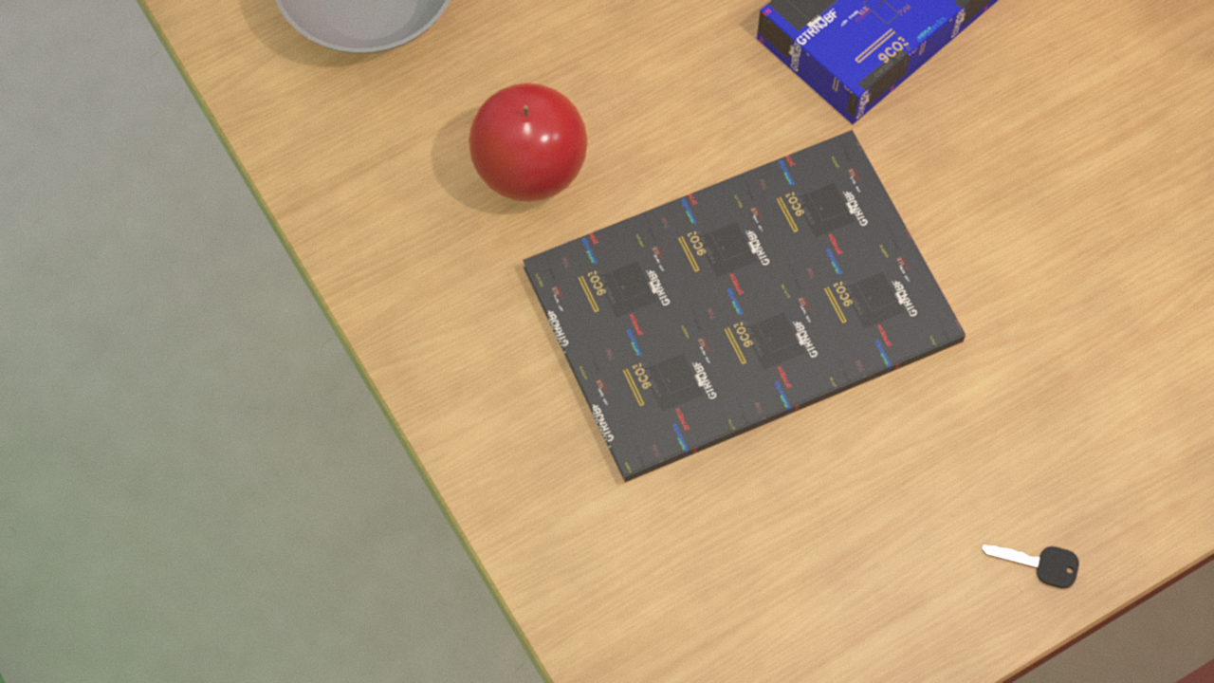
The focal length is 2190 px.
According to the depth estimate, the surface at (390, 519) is 1.99 metres from the camera.
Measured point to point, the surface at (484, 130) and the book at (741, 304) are 0.20 metres apart.
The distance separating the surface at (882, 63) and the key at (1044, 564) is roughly 0.34 metres.
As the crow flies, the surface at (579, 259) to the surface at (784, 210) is 0.14 metres.
